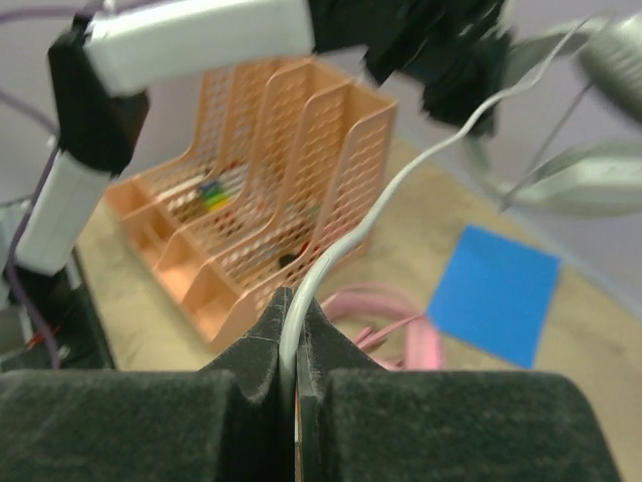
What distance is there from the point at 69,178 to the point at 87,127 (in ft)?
0.263

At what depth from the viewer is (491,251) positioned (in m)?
0.741

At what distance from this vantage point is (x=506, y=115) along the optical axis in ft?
2.564

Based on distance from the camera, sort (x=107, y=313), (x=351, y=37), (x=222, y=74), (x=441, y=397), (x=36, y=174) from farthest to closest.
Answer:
(x=36, y=174), (x=222, y=74), (x=107, y=313), (x=351, y=37), (x=441, y=397)

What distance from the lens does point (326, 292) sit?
2.258 feet

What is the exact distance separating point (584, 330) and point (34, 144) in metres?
0.951

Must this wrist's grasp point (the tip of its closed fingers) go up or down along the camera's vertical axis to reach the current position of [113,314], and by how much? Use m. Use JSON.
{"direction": "down", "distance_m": 0.095}

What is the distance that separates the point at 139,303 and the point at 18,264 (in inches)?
7.35

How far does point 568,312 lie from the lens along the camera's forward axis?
681 millimetres

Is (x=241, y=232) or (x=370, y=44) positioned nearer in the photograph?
(x=370, y=44)

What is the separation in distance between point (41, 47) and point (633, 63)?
76.7cm

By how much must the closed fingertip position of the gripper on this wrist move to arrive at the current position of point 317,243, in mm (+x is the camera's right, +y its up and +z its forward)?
(4, 14, 478)

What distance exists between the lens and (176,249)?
0.644 meters

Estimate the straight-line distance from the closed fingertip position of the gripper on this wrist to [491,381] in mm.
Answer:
117

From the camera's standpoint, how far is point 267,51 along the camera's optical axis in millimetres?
350

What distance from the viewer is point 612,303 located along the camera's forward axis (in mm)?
697

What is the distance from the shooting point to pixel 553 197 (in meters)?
0.396

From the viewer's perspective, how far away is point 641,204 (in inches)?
14.94

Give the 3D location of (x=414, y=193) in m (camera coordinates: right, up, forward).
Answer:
(0.181, 0.092, 0.862)

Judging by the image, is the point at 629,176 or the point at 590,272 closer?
the point at 629,176

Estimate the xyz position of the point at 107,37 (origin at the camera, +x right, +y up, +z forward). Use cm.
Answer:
(-16.6, 15.8, 33.0)

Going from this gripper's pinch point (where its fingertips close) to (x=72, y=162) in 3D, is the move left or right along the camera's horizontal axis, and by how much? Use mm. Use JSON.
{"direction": "left", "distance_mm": 234}

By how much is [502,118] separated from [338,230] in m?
0.383

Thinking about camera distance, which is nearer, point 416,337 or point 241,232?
point 416,337

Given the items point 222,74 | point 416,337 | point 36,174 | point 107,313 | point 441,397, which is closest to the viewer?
point 441,397

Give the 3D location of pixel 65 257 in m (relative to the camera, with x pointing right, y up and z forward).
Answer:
(-0.318, -0.021, 0.522)

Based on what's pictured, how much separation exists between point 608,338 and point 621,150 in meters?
0.391
